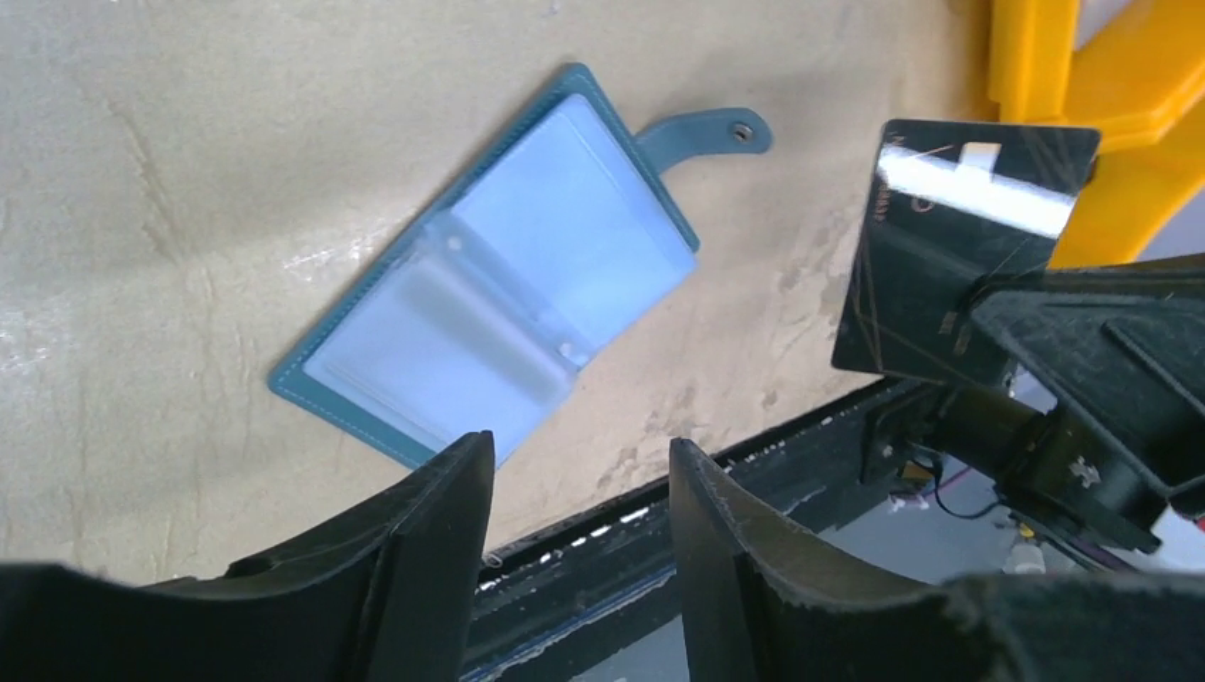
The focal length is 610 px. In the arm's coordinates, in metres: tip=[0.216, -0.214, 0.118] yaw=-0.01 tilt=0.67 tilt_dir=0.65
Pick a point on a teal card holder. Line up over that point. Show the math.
Teal card holder: pixel (550, 247)
Spot straight below the gripper: (443, 309)
Gap right in the image ~ 0.043 m
Gap up in the image ~ 0.017 m
Image right, in the arm's axes = (cos(yaw), sin(yaw)) = (cos(-0.01), sin(-0.01)) = (1.000, -0.010)
Image up, in the arm's axes = (-sin(yaw), cos(yaw)) = (0.010, 1.000)
Move = gap right * image right + gap up * image up = 0.043 * (1.000, -0.010) + 0.017 * (0.010, 1.000) = (0.043, 0.017) m
New position = tip + move = (0.216, -0.214) + (0.043, 0.017) = (0.259, -0.197) m
Distance to move = sqrt(0.043**2 + 0.017**2) = 0.046 m
Lined up before the move (within 0.02 m)? 0.046 >= 0.02, so no
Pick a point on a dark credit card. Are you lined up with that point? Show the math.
Dark credit card: pixel (976, 183)
Spot straight below the gripper: (443, 309)
Gap right in the image ~ 0.120 m
Gap up in the image ~ 0.054 m
Image right, in the arm's axes = (cos(yaw), sin(yaw)) = (cos(-0.01), sin(-0.01)) = (1.000, -0.010)
Image up, in the arm's axes = (-sin(yaw), cos(yaw)) = (0.010, 1.000)
Move = gap right * image right + gap up * image up = 0.120 * (1.000, -0.010) + 0.054 * (0.010, 1.000) = (0.121, 0.053) m
New position = tip + move = (0.216, -0.214) + (0.121, 0.053) = (0.337, -0.161) m
Distance to move = sqrt(0.121**2 + 0.053**2) = 0.132 m
Lined up (within 0.02 m)? 0.132 >= 0.02, so no
